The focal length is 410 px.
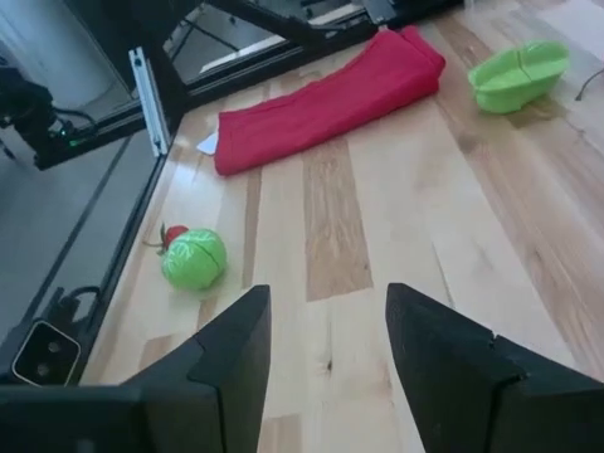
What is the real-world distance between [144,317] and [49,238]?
237.7cm

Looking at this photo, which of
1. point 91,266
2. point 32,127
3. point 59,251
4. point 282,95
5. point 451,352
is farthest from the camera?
point 59,251

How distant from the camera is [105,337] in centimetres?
32.4

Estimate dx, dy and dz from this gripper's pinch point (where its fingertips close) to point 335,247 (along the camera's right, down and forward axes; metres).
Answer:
(0.017, -0.004, 0.195)

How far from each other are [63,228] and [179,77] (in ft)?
6.977

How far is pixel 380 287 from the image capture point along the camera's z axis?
265 millimetres

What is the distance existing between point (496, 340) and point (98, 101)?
4175mm

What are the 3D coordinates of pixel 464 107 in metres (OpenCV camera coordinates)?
(0.145, -0.106, 0.367)

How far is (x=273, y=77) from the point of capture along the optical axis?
1.900 ft

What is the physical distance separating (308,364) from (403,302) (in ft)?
0.544

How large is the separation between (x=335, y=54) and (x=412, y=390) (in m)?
0.539

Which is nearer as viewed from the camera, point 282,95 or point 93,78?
point 282,95

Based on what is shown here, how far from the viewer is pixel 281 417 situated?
0.743 ft

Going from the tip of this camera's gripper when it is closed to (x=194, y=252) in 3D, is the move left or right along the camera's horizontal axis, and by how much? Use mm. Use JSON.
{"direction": "left", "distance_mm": 87}

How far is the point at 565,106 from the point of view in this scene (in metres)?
0.321

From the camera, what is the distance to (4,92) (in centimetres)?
57.3

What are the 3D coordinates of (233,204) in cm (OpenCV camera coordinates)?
(-6.6, -2.1, 39.2)

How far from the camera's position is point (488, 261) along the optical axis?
250 mm

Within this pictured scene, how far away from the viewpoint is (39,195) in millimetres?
2815

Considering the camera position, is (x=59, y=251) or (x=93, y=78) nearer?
(x=59, y=251)

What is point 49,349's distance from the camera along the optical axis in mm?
284

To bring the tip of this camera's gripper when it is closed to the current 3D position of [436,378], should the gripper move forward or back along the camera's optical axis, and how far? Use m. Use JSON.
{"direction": "back", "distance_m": 0.032}

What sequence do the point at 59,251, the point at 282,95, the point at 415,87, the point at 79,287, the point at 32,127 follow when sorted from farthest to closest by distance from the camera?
the point at 59,251 → the point at 32,127 → the point at 282,95 → the point at 415,87 → the point at 79,287

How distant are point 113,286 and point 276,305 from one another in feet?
0.573

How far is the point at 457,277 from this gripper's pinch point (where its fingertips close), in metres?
0.165

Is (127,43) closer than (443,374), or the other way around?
(443,374)

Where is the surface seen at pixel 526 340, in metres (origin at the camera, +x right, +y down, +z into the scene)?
(0.114, 0.058, 0.209)
